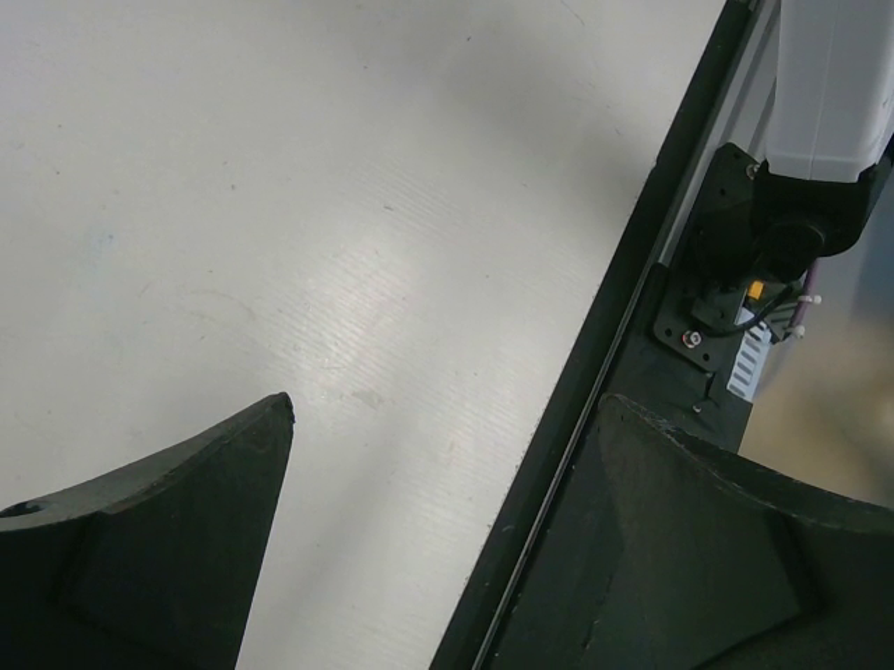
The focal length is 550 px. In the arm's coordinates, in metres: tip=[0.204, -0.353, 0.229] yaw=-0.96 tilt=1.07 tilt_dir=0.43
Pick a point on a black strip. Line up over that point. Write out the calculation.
Black strip: at (477, 613)
Where the gripper would land: (340, 420)
Offset right in the image ≈ 0.094 m
Offset up in the image ≈ -0.128 m
Image right, in the arm's axes = (cos(yaw), sin(yaw)) = (cos(-0.96), sin(-0.96)) = (0.574, -0.819)
Image up, in the arm's axes = (-sin(yaw), cos(yaw)) = (0.819, 0.574)
Move = offset right × image right + offset up × image up = 0.094 × (0.574, -0.819) + (-0.128) × (0.819, 0.574) = (-0.051, -0.150) m
New position = tip + move = (0.204, -0.353) + (-0.051, -0.150) = (0.153, -0.503) m
Length of the move = √((-0.051)² + (-0.150)²) = 0.158 m
Lined up before the move (within 0.02 m)? 0.158 ≥ 0.02, so no
